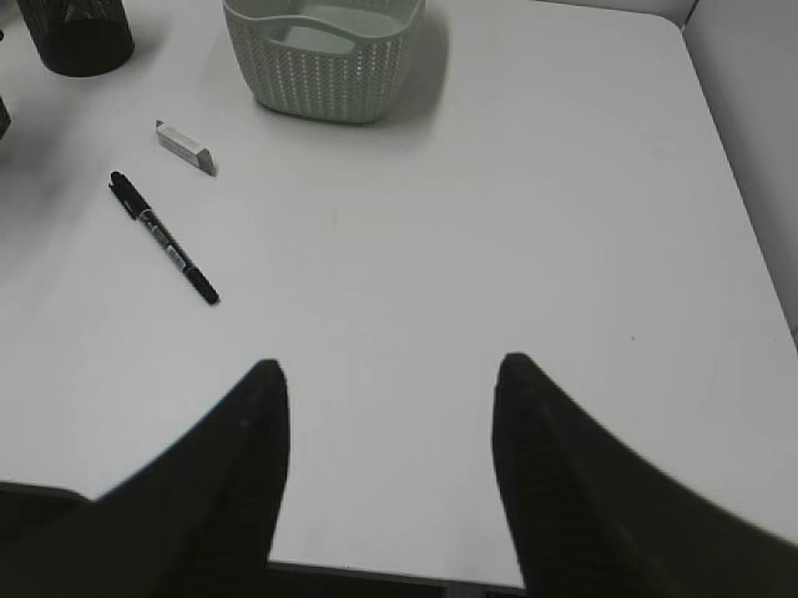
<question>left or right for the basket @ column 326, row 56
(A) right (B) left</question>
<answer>B</answer>
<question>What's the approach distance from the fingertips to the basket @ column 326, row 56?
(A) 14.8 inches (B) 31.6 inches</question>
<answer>A</answer>
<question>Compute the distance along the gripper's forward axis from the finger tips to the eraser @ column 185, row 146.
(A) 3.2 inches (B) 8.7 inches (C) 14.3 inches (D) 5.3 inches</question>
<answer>C</answer>
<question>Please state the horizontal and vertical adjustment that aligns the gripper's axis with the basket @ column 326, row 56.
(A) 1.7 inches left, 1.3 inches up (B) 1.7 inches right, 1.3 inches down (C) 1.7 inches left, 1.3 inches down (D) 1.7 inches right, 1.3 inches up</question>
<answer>A</answer>
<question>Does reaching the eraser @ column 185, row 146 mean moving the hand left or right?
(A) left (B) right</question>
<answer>A</answer>
